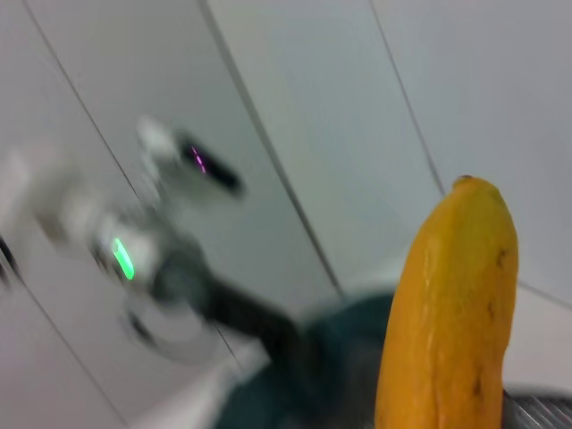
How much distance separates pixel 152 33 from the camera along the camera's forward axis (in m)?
1.340

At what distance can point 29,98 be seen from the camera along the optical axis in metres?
1.340

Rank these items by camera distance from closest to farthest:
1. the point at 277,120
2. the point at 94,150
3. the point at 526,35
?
the point at 526,35 < the point at 277,120 < the point at 94,150

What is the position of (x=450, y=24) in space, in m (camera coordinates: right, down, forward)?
(0.150, -0.183, 0.519)

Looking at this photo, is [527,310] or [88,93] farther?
[88,93]

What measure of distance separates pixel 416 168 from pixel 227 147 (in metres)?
0.831

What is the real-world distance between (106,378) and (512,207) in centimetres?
139.5

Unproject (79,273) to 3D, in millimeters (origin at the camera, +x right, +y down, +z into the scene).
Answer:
(-589, 156, 1507)

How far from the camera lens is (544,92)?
0.458 metres

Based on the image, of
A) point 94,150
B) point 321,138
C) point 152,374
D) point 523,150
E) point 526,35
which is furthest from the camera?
point 152,374

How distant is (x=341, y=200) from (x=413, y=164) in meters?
0.351

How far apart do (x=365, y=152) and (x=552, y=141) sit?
378mm

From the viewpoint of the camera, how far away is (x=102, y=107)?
4.522 feet

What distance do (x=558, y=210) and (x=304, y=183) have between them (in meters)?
0.782

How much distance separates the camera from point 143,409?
5.521 ft

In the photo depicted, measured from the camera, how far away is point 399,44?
60.8 cm

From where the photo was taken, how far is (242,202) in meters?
1.534

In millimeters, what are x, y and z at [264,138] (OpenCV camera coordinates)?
(-75, -207, 1436)

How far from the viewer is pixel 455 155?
62.6cm

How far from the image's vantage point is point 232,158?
148.7 cm

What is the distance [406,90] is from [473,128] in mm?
108

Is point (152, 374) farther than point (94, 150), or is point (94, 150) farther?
point (152, 374)

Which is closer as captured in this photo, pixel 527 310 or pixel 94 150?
pixel 527 310
